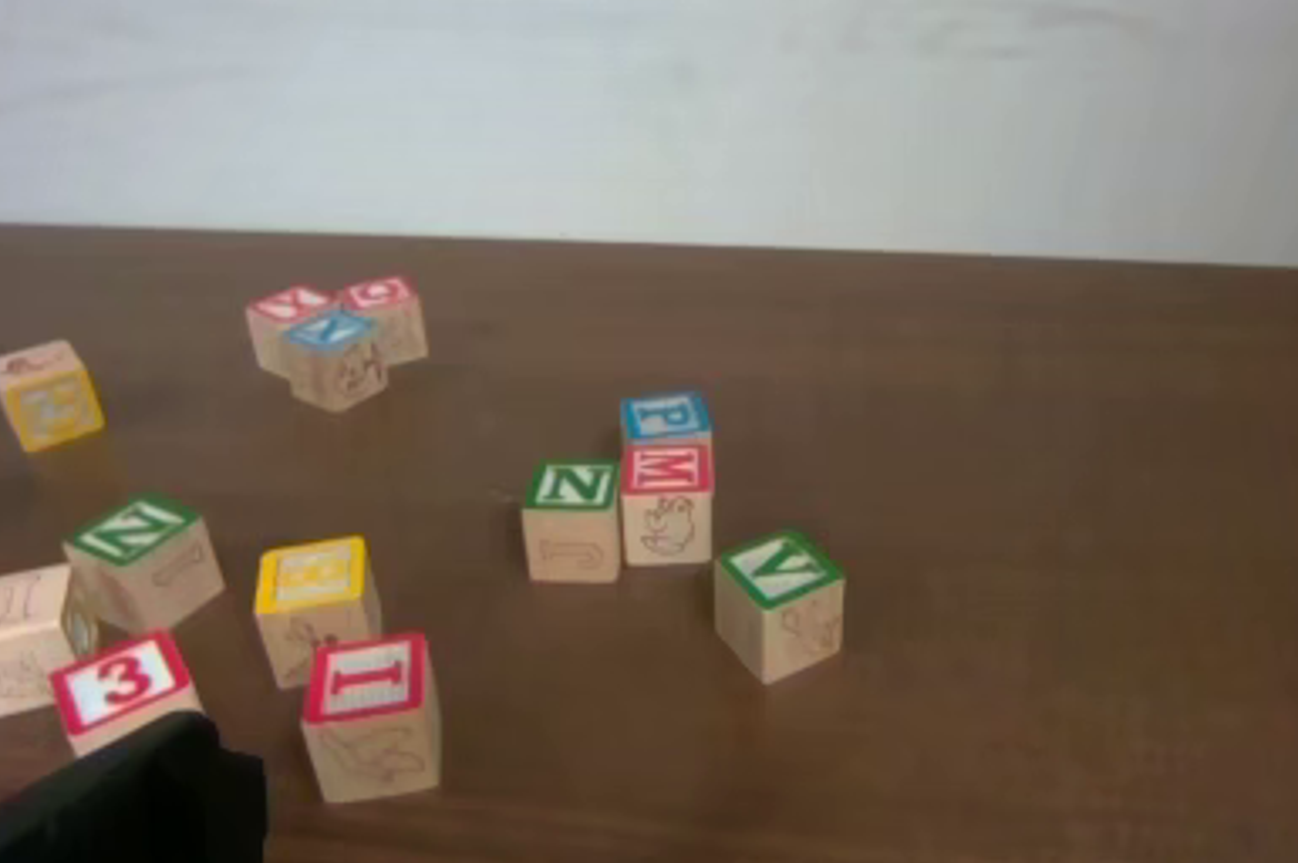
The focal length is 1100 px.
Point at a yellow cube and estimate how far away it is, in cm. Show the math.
Pixel: (45, 385)
Endpoints: (29, 348), (63, 440)
Span in pixels = sqrt((63 - 29)^2 + (440 - 348)^2) = 98 px
Physical span ≈ 4.0 cm
Distance = focal length * physical span / span in pixels = 1100 * 4.0 / 98 = 44.9 cm
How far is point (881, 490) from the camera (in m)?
0.423
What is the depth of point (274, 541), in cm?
39.1
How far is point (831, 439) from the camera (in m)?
0.454
